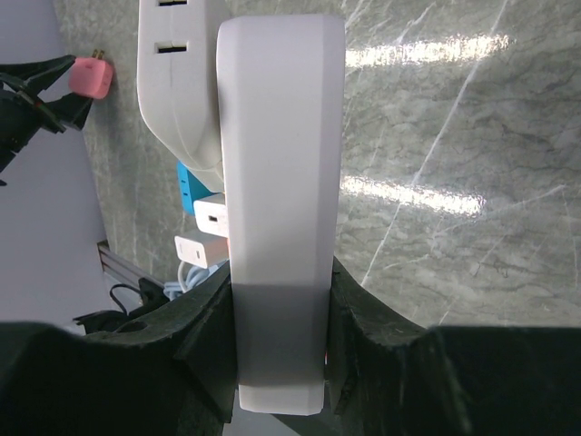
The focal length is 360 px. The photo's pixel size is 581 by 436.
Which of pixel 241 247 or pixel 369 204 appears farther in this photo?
pixel 369 204

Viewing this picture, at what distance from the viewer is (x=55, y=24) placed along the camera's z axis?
66.0 cm

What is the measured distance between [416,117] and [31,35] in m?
0.725

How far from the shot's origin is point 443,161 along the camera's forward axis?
26.4 centimetres

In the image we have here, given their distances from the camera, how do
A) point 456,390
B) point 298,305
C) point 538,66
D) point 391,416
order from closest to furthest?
point 456,390 → point 391,416 → point 298,305 → point 538,66

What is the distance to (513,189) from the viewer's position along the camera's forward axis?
0.784ft

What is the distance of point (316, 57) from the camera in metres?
0.080

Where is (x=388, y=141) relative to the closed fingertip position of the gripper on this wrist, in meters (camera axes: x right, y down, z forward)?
(0.079, -0.079, 0.138)

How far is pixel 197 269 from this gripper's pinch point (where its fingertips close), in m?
0.360

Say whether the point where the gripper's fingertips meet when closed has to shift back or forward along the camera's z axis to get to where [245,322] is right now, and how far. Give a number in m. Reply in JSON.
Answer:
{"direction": "back", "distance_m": 0.041}

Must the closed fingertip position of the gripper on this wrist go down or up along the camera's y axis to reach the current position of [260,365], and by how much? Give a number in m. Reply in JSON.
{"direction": "down", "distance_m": 0.030}

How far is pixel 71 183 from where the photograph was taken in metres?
0.737

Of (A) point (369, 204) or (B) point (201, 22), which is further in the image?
(A) point (369, 204)

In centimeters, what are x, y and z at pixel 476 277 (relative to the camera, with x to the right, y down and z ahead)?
(13.7, 4.7, 27.2)

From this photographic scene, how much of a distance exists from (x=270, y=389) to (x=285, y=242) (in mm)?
55

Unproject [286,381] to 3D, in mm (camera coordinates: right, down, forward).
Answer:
(-4, 54, 117)

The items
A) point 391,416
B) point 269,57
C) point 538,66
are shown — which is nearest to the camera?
point 391,416

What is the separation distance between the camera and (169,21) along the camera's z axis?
83mm

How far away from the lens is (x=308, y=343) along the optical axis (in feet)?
0.362

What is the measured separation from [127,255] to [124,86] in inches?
13.38

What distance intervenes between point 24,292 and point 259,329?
32.42 inches

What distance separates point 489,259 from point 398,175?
0.305ft

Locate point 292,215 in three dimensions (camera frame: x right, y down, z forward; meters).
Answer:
(-0.001, 0.000, 0.094)

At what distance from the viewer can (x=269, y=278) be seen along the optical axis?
4.01 inches

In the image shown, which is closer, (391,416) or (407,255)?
(391,416)

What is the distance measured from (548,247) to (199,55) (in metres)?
0.251

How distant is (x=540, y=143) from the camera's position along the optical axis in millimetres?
222
